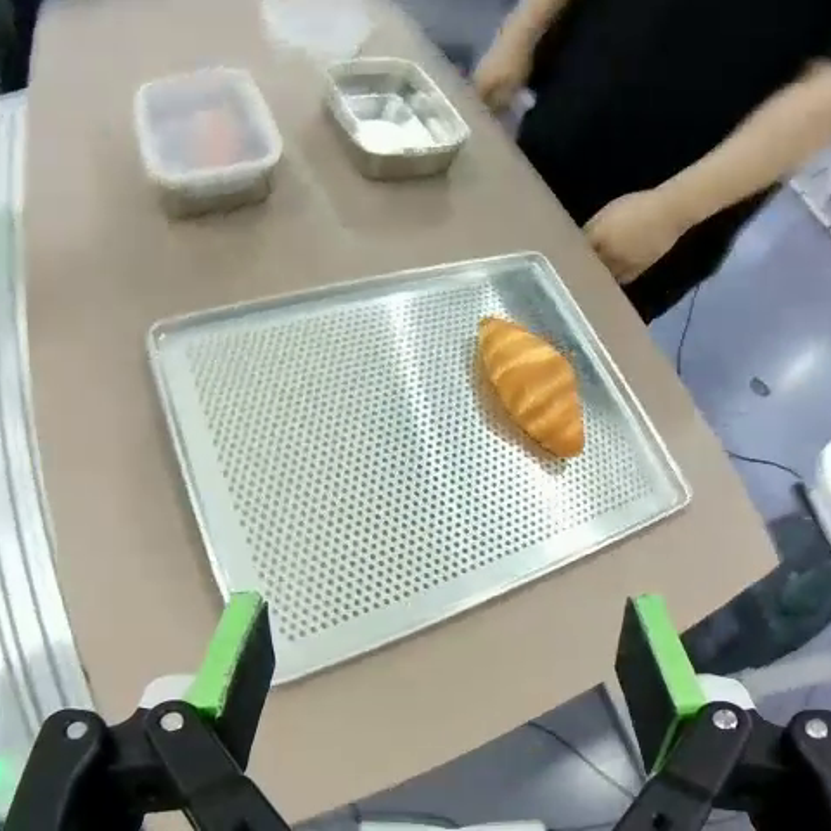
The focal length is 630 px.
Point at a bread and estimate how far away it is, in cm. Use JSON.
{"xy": [530, 386], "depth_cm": 51.6}
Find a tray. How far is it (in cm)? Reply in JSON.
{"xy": [359, 468], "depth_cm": 48.4}
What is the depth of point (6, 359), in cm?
57.7
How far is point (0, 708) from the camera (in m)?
0.412
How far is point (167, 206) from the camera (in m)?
0.540
